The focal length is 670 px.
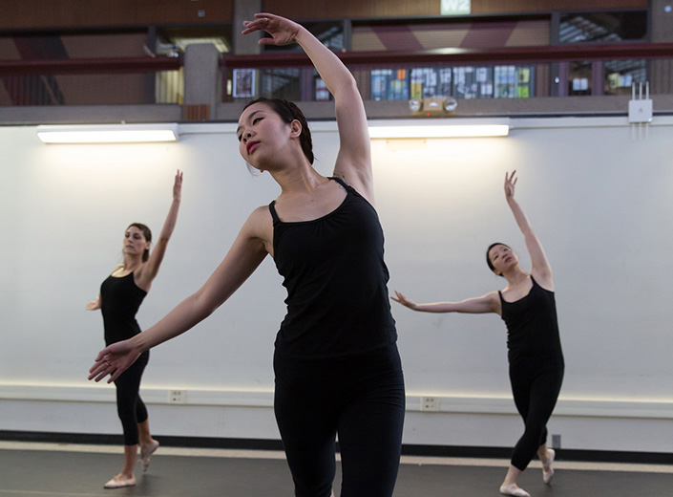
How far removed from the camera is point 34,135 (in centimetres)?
525

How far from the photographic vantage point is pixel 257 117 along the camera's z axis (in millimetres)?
1468

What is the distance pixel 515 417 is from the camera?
15.1 feet

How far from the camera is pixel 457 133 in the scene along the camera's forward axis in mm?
4789

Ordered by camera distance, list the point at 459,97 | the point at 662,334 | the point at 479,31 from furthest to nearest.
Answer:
the point at 479,31
the point at 459,97
the point at 662,334

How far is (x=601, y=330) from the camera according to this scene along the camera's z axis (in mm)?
4609

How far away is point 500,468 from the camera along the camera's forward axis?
4301 mm

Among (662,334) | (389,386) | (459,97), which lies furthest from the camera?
(459,97)

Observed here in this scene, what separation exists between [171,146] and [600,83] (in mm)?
4025

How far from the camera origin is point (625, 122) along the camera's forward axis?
4719 millimetres

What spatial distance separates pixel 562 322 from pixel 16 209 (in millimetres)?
4196

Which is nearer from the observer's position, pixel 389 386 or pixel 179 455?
pixel 389 386

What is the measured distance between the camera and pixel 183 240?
5.02 meters

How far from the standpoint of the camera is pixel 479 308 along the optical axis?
3914 millimetres

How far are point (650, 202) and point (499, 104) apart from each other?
1.87m

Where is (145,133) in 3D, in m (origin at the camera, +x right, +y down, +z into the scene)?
(-1.42, -0.86, 4.98)

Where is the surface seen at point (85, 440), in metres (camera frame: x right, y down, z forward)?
(-1.87, 1.43, 4.97)

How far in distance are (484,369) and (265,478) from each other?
66.6 inches

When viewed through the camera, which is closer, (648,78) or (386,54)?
(386,54)

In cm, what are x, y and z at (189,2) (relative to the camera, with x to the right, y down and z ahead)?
(-173, -288, 782)

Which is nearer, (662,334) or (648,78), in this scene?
(662,334)

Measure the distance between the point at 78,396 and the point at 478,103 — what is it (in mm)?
4113

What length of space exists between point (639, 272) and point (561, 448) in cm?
133
